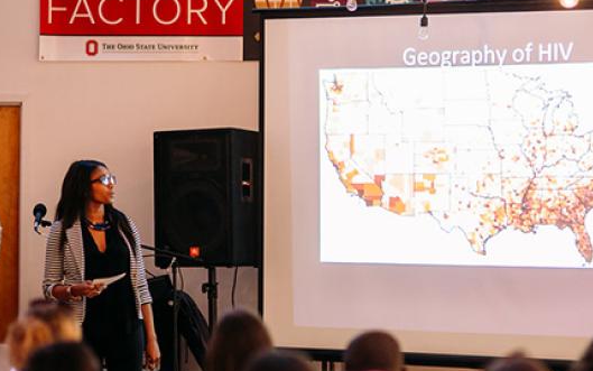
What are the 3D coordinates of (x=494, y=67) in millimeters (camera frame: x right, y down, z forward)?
(1071, -636, 6207)

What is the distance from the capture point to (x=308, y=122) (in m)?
6.46

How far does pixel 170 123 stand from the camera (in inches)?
294

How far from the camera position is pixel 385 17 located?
641cm

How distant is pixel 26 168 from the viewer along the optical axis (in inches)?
294

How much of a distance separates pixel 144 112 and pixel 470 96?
2309 millimetres

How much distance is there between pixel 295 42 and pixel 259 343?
3479 millimetres

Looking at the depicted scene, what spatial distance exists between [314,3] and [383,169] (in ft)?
5.10

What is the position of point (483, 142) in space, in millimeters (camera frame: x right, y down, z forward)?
(1006, -229, 6176)

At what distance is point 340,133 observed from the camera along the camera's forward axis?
20.9 ft

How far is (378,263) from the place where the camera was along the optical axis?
249 inches

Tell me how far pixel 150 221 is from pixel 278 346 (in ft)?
4.75

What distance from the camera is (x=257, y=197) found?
675 cm

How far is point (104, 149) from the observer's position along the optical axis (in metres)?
7.49

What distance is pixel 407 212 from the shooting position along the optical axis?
20.5 ft

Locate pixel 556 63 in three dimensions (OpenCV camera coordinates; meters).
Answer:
(1.38, -0.65, 6.11)

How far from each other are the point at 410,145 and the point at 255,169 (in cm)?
115

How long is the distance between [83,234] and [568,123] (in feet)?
8.49

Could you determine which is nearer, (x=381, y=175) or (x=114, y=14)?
(x=381, y=175)
